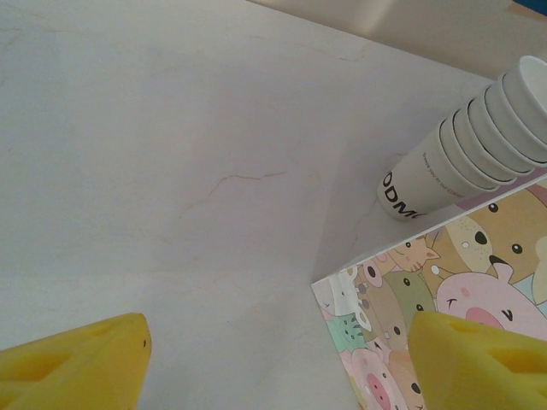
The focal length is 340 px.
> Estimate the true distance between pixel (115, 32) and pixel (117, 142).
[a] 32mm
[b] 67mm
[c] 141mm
c
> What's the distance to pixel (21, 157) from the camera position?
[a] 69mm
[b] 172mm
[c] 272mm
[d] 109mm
c
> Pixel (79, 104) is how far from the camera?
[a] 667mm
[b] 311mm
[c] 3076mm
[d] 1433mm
b
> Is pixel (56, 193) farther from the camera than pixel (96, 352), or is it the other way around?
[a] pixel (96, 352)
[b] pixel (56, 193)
b
